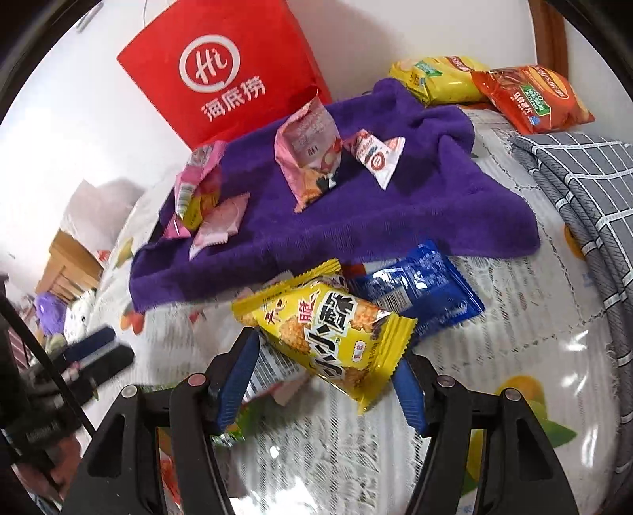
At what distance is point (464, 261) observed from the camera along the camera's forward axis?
0.138 meters

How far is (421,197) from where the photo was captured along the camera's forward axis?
6.63 inches

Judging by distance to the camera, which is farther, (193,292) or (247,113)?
(247,113)

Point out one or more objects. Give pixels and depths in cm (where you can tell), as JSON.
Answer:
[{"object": "blue packet", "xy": [419, 289], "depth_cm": 13.1}, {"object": "yellow cracker packet", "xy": [328, 329], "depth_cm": 10.0}, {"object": "grey checked cloth", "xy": [585, 190]}]

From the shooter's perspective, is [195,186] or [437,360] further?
[195,186]

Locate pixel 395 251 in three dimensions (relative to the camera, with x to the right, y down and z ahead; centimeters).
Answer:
(4.6, -1.1, 14.8)

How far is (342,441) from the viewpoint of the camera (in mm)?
112

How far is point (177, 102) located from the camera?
237 millimetres

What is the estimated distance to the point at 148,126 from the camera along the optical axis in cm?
34.6

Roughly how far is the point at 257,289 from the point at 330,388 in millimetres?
92

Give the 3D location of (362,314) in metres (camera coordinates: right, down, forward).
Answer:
(0.017, 0.018, 0.096)

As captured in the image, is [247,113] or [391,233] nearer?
[391,233]

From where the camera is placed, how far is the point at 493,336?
0.111 metres

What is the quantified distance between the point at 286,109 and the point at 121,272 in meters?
0.371

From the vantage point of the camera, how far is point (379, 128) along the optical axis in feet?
0.768

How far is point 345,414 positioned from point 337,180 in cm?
18.9

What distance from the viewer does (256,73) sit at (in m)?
0.222

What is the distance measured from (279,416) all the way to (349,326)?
3.34 inches
